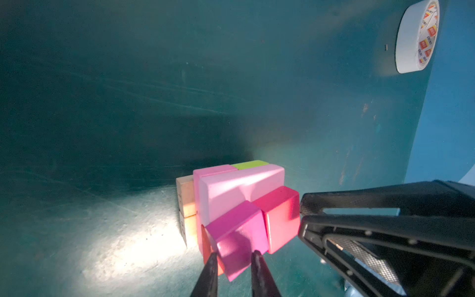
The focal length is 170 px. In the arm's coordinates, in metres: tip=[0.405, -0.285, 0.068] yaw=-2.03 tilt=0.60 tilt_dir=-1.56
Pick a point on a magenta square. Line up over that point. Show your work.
Magenta square: pixel (236, 241)
Going straight down, the gripper lands at: (233, 257)
Error right in the picture ~ 0.001 m
Error up in the picture ~ 0.011 m
Picture right, in the arm's axes = (cos(yaw), sin(yaw)) = (cos(-2.03), sin(-2.03)) = (-0.443, -0.896)
Picture up, in the arm's axes = (-sin(yaw), cos(yaw)) = (0.896, -0.443)
Move = error right * picture right + error up * picture up = 0.001 * (-0.443, -0.896) + 0.011 * (0.896, -0.443) = (0.009, -0.006) m
Target = tip + move = (0.405, -0.285) + (0.009, -0.006) = (0.414, -0.291) m
Distance to move = sqrt(0.009**2 + (-0.006)**2) = 0.011 m
Lined up to begin with (within 0.02 m)? 0.011 < 0.02, so yes
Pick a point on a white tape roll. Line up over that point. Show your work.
White tape roll: pixel (416, 38)
Going straight down, the gripper lands at: (233, 257)
Error right in the picture ~ 0.327 m
Error up in the picture ~ 0.183 m
Picture right, in the arm's axes = (cos(yaw), sin(yaw)) = (cos(-2.03), sin(-2.03)) = (-0.443, -0.896)
Picture up, in the arm's axes = (-sin(yaw), cos(yaw)) = (0.896, -0.443)
Move = error right * picture right + error up * picture up = 0.327 * (-0.443, -0.896) + 0.183 * (0.896, -0.443) = (0.019, -0.374) m
Target = tip + move = (0.405, -0.285) + (0.019, -0.374) = (0.424, -0.659) m
Distance to move = sqrt(0.019**2 + (-0.374)**2) = 0.374 m
Lined up to begin with (within 0.02 m)? 0.374 >= 0.02, so no
